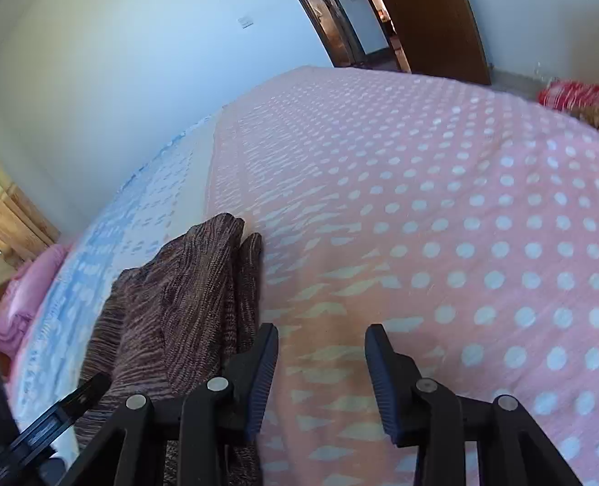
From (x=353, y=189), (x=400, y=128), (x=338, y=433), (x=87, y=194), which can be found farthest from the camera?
(x=87, y=194)

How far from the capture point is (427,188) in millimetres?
171

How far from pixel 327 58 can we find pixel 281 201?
2.141 m

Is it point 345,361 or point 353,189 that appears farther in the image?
point 353,189

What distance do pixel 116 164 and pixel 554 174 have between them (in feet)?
8.142

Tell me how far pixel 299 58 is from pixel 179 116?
99.3 centimetres

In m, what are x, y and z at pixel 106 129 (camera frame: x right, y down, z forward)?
(-1.526, -0.912, 1.697)

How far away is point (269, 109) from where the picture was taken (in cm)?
57.1

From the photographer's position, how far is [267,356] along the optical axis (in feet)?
0.319

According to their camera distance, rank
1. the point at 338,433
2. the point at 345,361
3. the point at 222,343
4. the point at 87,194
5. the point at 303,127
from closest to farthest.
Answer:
1. the point at 338,433
2. the point at 345,361
3. the point at 222,343
4. the point at 303,127
5. the point at 87,194

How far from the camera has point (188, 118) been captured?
1865mm

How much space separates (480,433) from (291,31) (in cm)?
231.3

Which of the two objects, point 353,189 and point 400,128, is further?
point 400,128

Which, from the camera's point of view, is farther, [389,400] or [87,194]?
[87,194]

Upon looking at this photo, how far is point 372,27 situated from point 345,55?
1.995 ft

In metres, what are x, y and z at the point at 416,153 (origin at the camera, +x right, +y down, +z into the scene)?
(0.093, -0.074, 0.205)

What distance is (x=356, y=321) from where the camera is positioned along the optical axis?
13.7 cm

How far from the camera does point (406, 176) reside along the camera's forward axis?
0.190 metres

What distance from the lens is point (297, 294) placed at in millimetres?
167

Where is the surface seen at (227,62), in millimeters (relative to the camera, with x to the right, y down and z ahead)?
(-545, -1333, 1710)

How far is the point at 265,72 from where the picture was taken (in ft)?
5.973

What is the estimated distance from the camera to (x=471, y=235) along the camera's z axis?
0.130 meters

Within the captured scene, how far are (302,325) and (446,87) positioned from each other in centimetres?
33.0
